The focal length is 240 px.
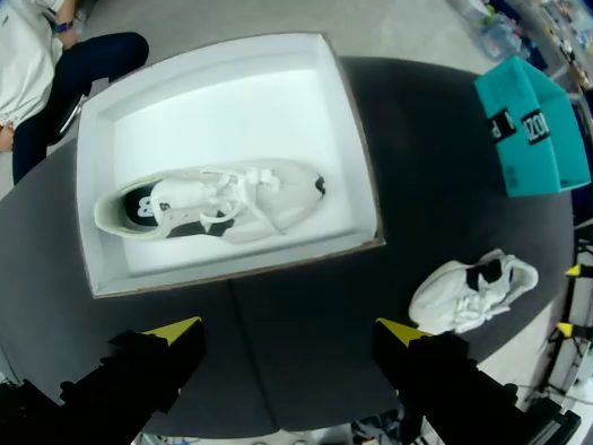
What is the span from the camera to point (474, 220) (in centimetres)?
37.4

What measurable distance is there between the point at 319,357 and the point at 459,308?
243mm

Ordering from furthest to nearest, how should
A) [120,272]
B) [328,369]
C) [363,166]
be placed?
[328,369]
[120,272]
[363,166]

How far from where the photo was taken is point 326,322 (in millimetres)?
349

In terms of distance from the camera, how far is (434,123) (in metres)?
0.36

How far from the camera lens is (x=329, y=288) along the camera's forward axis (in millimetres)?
349

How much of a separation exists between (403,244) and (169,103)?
44.9cm

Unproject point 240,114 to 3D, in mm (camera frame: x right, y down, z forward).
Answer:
(-85, -166, 331)

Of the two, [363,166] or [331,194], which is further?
[331,194]

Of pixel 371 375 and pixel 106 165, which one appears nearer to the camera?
pixel 106 165

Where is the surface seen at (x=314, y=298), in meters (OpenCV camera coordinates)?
(0.028, 0.115, 0.347)

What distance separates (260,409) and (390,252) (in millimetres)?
370

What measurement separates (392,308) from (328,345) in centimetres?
12.3

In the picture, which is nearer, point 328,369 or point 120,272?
point 120,272

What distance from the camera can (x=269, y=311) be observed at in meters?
0.34

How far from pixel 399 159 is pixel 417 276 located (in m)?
0.20

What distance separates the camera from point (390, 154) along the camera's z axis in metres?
0.36

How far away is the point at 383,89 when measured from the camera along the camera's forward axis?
35.6 cm

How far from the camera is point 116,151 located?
311mm

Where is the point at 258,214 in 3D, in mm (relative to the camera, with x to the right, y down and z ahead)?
(-43, -10, 265)

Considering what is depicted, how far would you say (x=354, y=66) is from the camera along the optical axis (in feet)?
1.15

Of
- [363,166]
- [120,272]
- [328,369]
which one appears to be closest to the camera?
[363,166]

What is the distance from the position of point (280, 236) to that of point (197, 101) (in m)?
0.26
